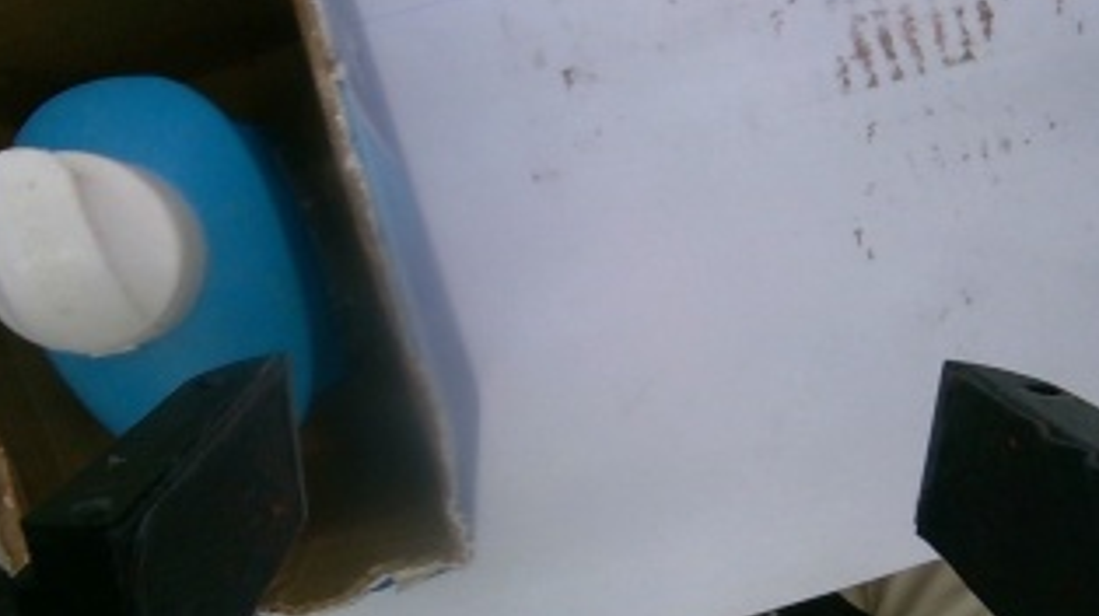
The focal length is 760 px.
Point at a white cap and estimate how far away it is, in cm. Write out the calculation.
Pixel: (85, 232)
Endpoints: (77, 350), (92, 154)
Apparent span = sqrt((92 - 77)^2 + (350 - 154)^2) = 197 px
Real span: about 3.2 cm
Distance from the camera = focal length * real span / apparent span = 760 * 3.2 / 197 = 12.3 cm
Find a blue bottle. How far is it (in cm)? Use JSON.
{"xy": [141, 260], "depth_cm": 12.5}
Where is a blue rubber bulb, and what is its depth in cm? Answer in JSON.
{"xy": [141, 124], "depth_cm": 14.6}
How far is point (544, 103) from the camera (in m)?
0.311
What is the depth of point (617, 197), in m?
0.320
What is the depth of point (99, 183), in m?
0.120
